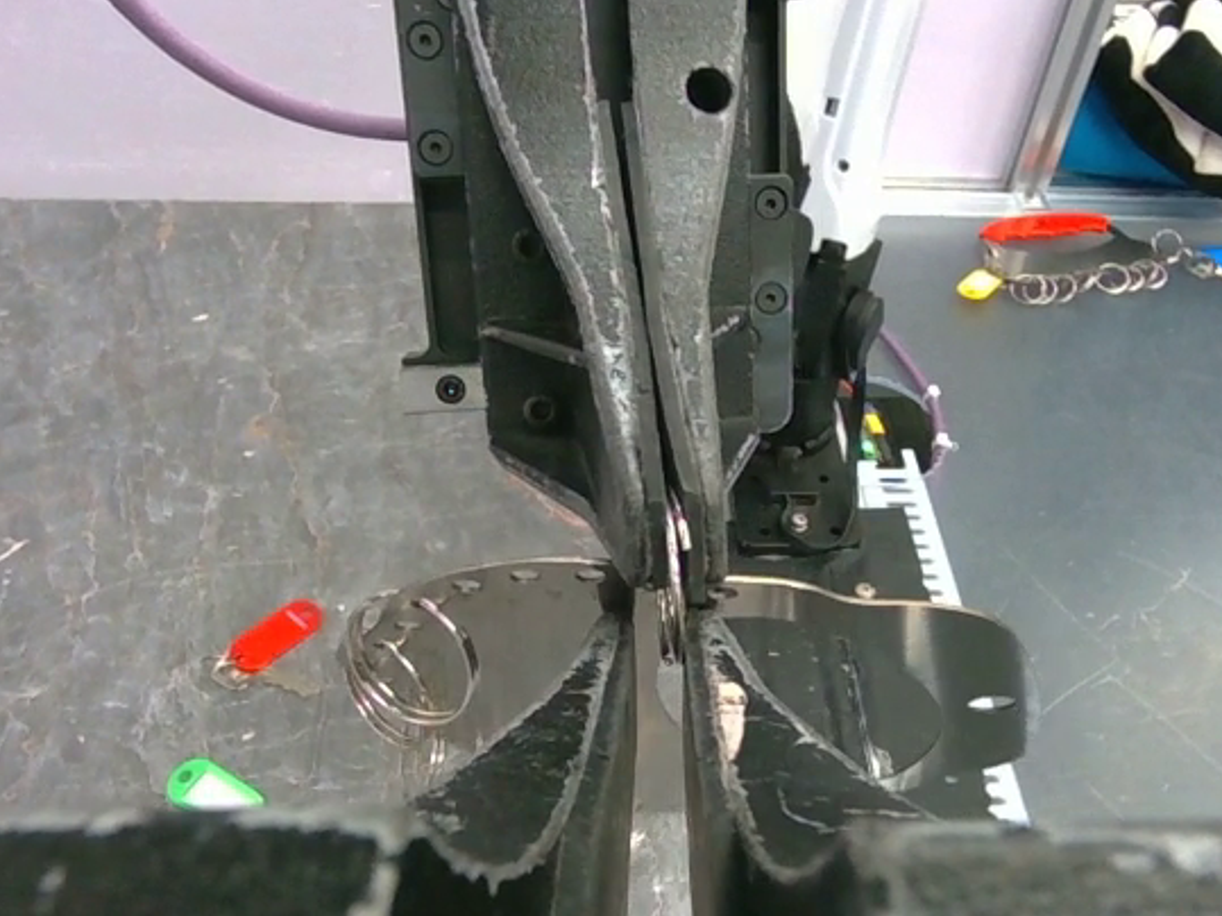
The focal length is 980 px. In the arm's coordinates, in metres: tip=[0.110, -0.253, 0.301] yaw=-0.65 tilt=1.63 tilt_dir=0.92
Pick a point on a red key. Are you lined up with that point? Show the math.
Red key: at (261, 645)
Spot straight below the gripper: (655, 628)
Gap right in the image ≈ -0.191 m
Gap up in the image ≈ 0.192 m
Image right, in the arm's axes = (cos(yaw), sin(yaw)) = (cos(-0.65), sin(-0.65)) = (0.796, -0.605)
Image up, in the arm's axes = (-sin(yaw), cos(yaw)) = (0.605, 0.796)
Move = gap right × image right + gap up × image up = -0.191 × (0.796, -0.605) + 0.192 × (0.605, 0.796) = (-0.036, 0.268) m
Goal = tip + move = (0.110, -0.253) + (-0.036, 0.268) = (0.074, 0.015) m
Distance to move = √((-0.036)² + 0.268²) = 0.270 m
Lined up (within 0.02 m)? 0.270 ≥ 0.02, so no
